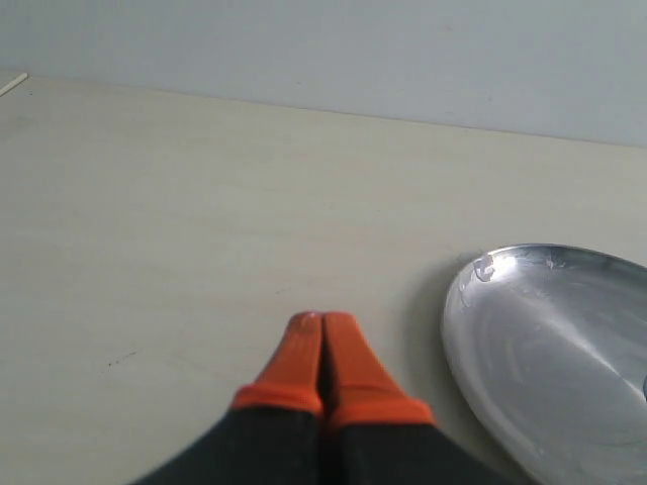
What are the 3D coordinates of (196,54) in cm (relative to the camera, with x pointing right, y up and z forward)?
(-15.5, 20.7, 62.3)

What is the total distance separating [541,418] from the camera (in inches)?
11.93

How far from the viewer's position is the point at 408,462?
0.064 meters

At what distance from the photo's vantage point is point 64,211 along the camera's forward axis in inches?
16.54

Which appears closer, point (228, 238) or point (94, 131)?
point (228, 238)

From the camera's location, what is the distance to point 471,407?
28.8 cm

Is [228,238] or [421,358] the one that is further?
[228,238]

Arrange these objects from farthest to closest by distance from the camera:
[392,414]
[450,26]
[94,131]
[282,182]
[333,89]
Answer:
[333,89], [450,26], [94,131], [282,182], [392,414]

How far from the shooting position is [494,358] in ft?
1.105

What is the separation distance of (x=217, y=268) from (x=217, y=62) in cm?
34.3

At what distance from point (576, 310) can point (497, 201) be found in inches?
6.26

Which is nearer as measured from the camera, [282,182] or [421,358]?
[421,358]

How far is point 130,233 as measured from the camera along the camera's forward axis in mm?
406

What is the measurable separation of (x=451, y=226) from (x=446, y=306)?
0.133 meters

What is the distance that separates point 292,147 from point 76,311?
0.303 m

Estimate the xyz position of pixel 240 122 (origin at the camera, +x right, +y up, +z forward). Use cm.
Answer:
(-9.8, 11.8, 60.1)

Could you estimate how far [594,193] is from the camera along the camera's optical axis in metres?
0.553

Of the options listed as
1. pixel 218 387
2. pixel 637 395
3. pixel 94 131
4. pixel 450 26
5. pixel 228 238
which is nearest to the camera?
pixel 218 387

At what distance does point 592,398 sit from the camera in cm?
32.1

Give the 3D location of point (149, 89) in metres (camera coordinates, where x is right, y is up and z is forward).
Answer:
(-0.223, 0.170, 0.650)

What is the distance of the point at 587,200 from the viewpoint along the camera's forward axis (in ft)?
1.765

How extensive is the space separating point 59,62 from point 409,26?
43.8 centimetres

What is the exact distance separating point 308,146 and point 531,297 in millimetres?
294
